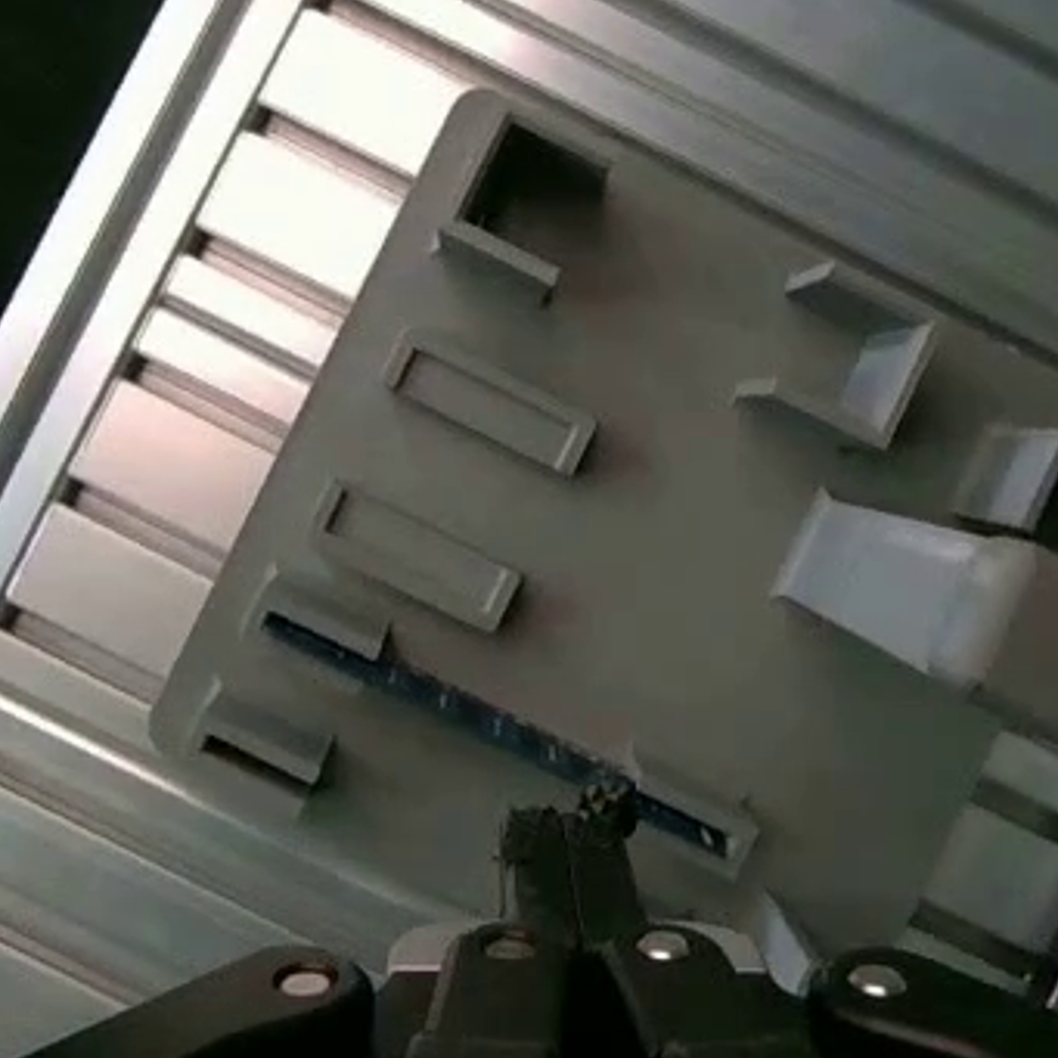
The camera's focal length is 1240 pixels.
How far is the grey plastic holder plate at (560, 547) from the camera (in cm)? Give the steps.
True size ≈ 21.6 cm
Opposite edges: (304, 411), (984, 751)
Size in the image = √((984 − 304)² + (751 − 411)²) = 760 px
Depth = focal length × true size ÷ size in the image = 1240 × 21.6 ÷ 760 = 35.2 cm
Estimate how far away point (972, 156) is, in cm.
35.6
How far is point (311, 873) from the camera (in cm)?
34.8
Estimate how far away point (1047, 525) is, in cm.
33.8
